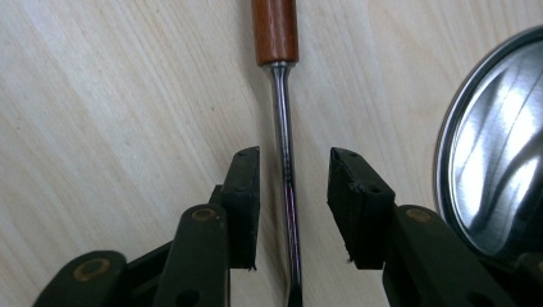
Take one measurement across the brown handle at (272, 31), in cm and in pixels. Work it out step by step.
Physical size ≈ 1.6 cm
Edges: (254, 33), (296, 30)
Size in pixels = sqrt((296 - 254)^2 + (33 - 30)^2) = 42 px
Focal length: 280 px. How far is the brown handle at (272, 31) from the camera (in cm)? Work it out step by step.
Distance from the camera = focal length * physical size / size in pixels = 280 * 1.6 / 42 = 10.7 cm
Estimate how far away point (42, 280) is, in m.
0.122
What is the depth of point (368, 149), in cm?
14.0
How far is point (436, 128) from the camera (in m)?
0.145
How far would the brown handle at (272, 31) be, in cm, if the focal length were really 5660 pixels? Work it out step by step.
Distance from the camera = focal length * physical size / size in pixels = 5660 * 1.6 / 42 = 215.6 cm
